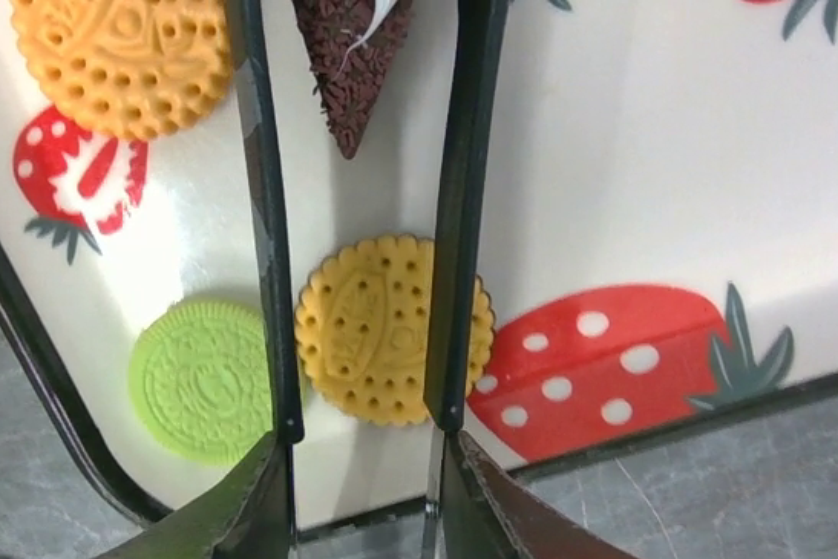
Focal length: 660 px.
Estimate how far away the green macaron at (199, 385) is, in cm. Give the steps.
Actual span: about 4.4 cm
Edge pixels: (194, 299), (204, 463)
Span in pixels = sqrt((204 - 194)^2 + (463 - 299)^2) = 164 px
Distance = focal length * actual span / span in pixels = 660 * 4.4 / 164 = 17.7 cm
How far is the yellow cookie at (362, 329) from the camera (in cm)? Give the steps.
Actual span: about 4.5 cm
Edge pixels: (360, 417), (365, 241)
Span in pixels = sqrt((365 - 360)^2 + (417 - 241)^2) = 176 px
Distance = focal length * actual span / span in pixels = 660 * 4.5 / 176 = 16.9 cm
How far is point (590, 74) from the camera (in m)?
0.147
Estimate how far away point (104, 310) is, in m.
0.166
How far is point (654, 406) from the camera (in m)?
0.165
